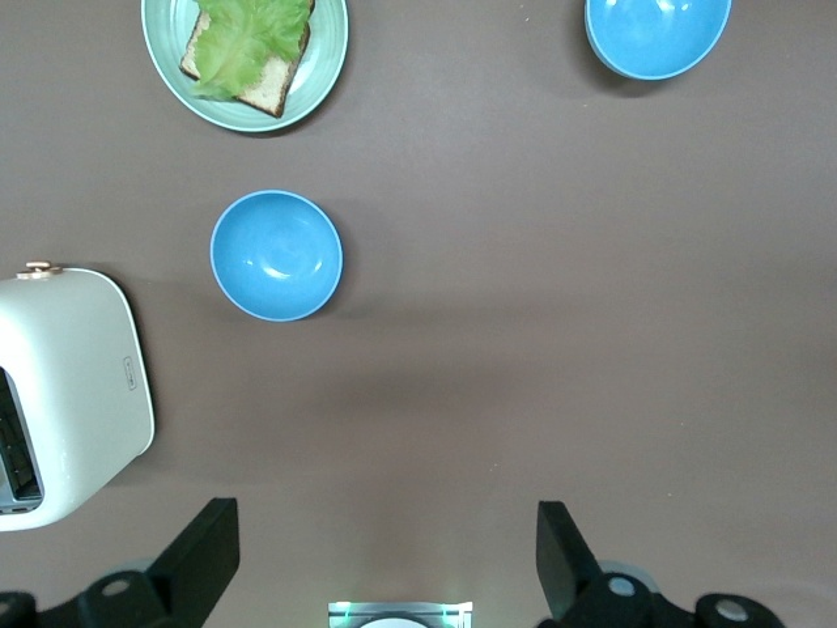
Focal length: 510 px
**Question:** With the camera held level facing south, which way from centre lies the toaster, east or west?
**Answer:** east

**Question:** To move the blue bowl at (275, 249) to the centre of the picture, should it be slid right or left?
**Answer:** right

